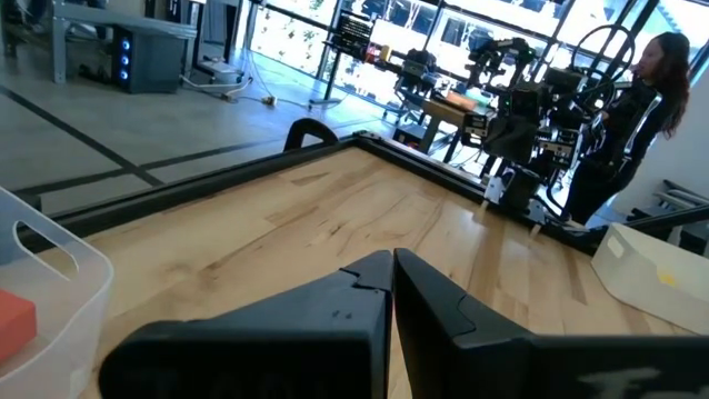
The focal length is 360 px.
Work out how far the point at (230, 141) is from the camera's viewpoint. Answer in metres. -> Looks like 2.827 m.
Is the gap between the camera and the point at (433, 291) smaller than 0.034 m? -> No.
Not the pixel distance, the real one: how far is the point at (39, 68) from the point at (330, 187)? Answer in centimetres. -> I'd say 350.7 cm.
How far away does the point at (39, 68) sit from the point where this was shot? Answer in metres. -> I'd say 2.862 m.
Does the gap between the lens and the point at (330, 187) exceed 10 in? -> Yes.
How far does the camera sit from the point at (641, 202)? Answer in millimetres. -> 3219 mm from the camera.
